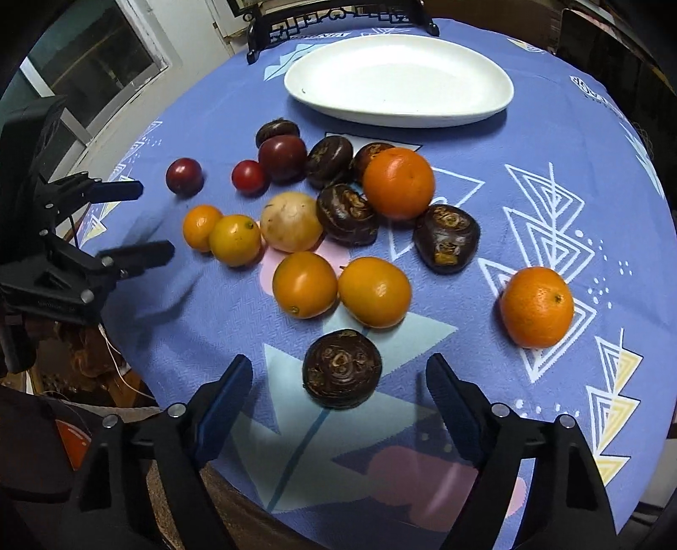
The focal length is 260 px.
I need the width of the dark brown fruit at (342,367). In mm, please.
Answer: Around 41 millimeters
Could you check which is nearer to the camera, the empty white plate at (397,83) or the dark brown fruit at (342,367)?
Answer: The dark brown fruit
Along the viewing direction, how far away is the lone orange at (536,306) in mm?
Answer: Around 103 millimeters
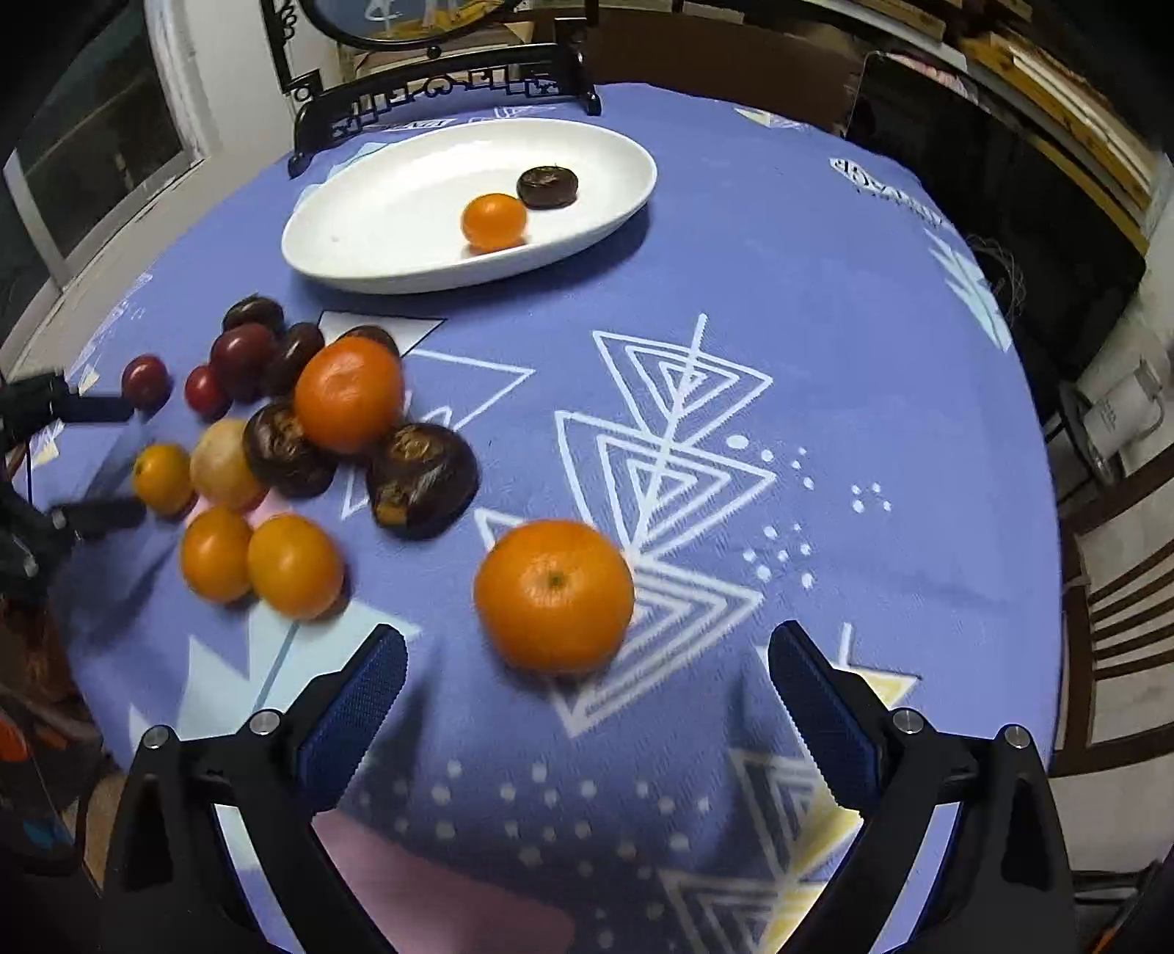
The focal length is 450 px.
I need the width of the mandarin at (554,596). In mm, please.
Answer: Around 45 millimeters
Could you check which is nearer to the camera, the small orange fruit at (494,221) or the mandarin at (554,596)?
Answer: The mandarin
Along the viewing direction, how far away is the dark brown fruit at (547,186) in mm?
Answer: Around 235 millimeters
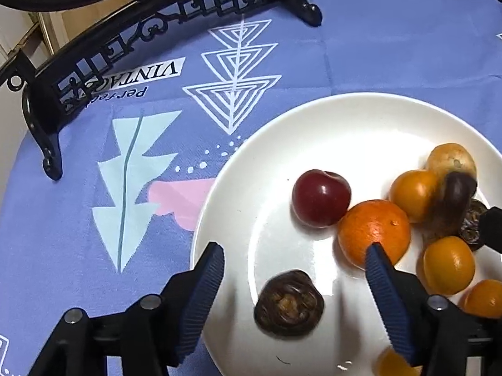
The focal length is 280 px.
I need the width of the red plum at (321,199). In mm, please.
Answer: Around 37 millimeters
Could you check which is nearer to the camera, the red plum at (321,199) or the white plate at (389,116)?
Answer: The red plum
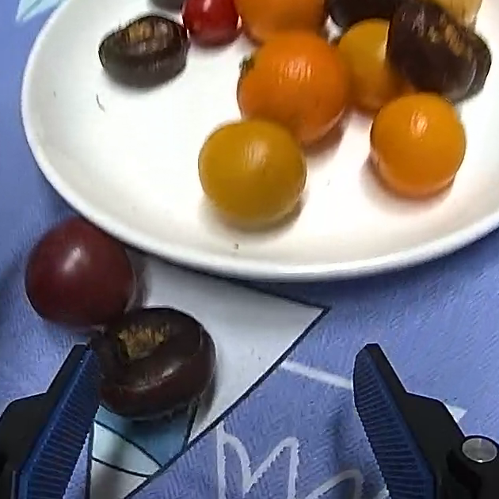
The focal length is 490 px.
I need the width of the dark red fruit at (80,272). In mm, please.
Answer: Around 39 millimeters
